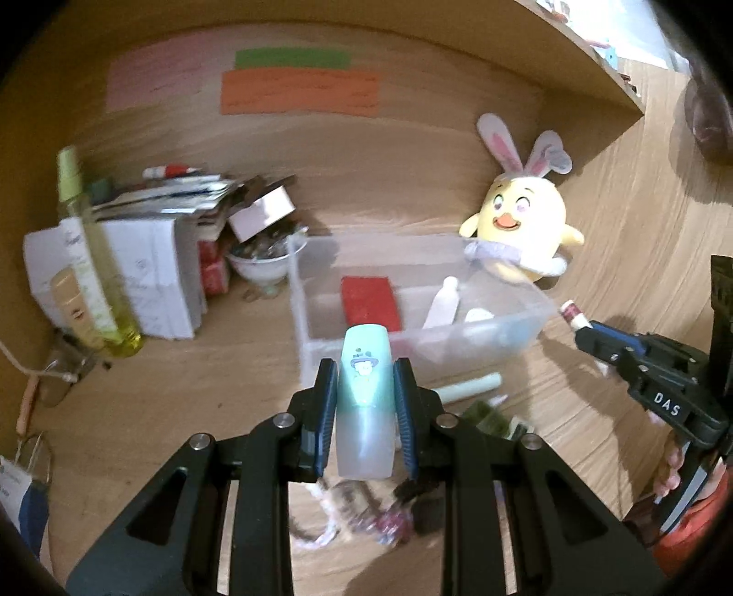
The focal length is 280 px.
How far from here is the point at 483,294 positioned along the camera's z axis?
36.8 cm

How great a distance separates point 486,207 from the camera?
1.354 ft

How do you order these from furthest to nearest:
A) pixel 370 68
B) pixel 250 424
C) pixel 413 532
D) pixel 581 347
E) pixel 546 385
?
1. pixel 370 68
2. pixel 546 385
3. pixel 250 424
4. pixel 581 347
5. pixel 413 532

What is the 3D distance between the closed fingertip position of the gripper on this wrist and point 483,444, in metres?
0.07

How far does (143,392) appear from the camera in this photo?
0.628 feet

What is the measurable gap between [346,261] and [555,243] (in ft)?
1.02

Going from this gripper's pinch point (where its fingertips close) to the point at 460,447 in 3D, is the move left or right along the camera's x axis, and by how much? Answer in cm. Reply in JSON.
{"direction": "right", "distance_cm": 2.5}

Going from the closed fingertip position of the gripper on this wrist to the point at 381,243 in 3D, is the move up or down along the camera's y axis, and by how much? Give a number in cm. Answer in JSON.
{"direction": "up", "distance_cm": 9.6}

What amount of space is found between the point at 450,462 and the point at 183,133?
1.350 feet

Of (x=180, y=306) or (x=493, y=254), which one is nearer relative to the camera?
(x=180, y=306)

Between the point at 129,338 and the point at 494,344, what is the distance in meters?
0.38

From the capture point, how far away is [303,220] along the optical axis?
392 millimetres

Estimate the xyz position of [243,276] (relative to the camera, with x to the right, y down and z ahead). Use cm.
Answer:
(-15.0, -2.5, 32.1)

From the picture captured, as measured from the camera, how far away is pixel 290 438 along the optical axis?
7.1 centimetres

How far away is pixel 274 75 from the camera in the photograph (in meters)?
0.26

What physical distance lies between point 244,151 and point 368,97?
0.18 m

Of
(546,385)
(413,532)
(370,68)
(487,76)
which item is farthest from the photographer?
(487,76)

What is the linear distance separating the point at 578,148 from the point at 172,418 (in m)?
0.64

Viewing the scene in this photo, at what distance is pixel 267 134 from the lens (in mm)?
304

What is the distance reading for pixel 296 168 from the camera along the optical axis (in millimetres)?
345

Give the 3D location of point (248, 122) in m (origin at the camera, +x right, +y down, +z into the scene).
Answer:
(-0.149, -0.222, 0.286)

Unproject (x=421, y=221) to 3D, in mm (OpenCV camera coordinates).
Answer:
(93, -125, 455)

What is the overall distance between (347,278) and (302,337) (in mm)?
149

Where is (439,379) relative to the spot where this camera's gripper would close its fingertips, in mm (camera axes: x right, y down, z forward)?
(71, 46, 127)

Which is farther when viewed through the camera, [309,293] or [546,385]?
[309,293]

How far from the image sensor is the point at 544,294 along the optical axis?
26.5 centimetres

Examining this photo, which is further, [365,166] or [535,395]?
[365,166]
